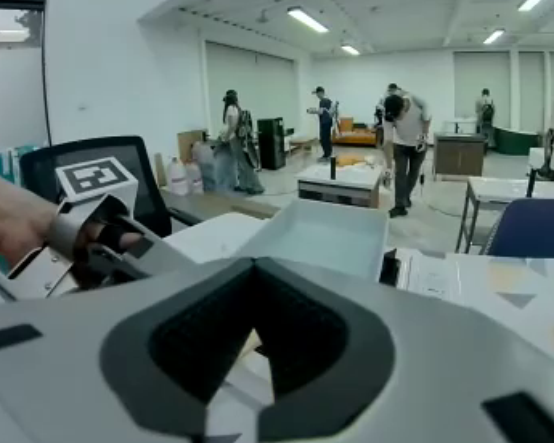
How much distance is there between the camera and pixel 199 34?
2827mm

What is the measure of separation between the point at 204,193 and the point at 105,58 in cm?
221.3

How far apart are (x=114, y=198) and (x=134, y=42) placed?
338.9cm

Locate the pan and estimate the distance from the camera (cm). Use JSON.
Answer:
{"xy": [326, 236], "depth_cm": 38.7}

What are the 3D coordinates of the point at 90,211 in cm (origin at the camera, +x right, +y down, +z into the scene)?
(-14.1, 0.1, 15.9)

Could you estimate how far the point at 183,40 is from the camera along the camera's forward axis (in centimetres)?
269.4

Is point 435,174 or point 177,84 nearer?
point 177,84

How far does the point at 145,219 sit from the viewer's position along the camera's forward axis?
34.79 inches

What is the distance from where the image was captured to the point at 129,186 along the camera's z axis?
19.9 cm

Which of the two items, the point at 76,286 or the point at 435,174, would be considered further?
the point at 435,174

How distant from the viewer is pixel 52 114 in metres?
1.843

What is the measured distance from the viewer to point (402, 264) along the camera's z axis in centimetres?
35.8

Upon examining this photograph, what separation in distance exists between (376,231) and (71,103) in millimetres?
3179

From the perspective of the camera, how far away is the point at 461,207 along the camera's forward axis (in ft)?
8.581

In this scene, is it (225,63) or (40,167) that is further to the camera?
(225,63)

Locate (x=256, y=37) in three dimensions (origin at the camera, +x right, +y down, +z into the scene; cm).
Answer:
(-35.4, -343.5, 367.4)

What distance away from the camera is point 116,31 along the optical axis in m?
1.942

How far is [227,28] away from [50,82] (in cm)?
293.7
